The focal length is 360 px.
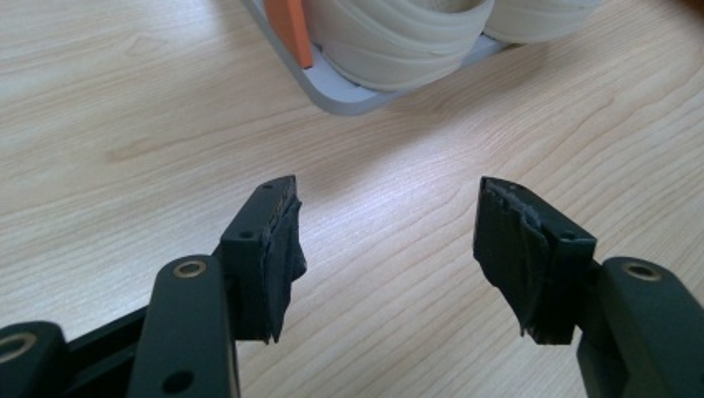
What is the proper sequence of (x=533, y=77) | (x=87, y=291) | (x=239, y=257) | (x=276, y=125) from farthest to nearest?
(x=533, y=77), (x=276, y=125), (x=87, y=291), (x=239, y=257)

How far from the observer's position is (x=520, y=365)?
0.554ft

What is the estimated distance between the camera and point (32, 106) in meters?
0.167

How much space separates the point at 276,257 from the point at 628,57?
33.5 cm

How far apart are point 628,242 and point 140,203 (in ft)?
0.865

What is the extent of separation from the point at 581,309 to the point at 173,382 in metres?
0.075

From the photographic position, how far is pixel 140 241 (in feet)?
0.506

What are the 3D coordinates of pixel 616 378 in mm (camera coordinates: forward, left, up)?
(61, -45, -31)

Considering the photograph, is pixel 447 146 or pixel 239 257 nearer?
pixel 239 257

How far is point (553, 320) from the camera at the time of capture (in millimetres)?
76

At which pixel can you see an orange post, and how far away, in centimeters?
(296, 29), 18.1 centimeters

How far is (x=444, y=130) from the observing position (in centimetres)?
21.4

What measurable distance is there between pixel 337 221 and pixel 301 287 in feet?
0.120

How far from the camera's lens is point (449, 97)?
0.738 feet

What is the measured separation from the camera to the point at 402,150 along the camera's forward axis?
7.94 inches

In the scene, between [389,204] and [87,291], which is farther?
[389,204]

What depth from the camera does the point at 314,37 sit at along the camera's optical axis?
198 millimetres

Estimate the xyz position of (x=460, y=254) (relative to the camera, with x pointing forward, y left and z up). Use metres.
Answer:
(0.185, -0.056, -0.028)
